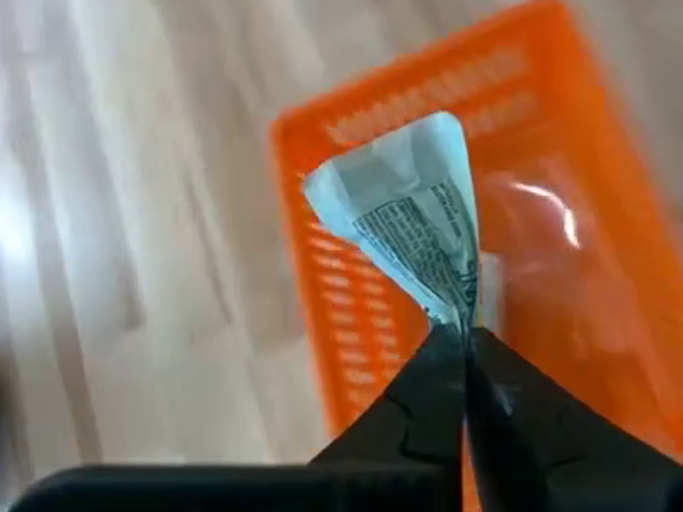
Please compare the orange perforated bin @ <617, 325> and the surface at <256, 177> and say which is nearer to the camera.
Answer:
The orange perforated bin @ <617, 325>, by the look of it.
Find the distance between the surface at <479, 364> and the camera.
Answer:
The depth is 8.8 cm.
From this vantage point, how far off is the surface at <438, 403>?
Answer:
I'd say 7.3 cm.
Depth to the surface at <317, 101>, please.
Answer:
Its depth is about 20.5 cm.
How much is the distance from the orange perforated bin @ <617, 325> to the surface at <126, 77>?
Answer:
About 30.3 cm, straight-line.
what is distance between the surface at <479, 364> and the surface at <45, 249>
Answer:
Looks like 31.5 cm.
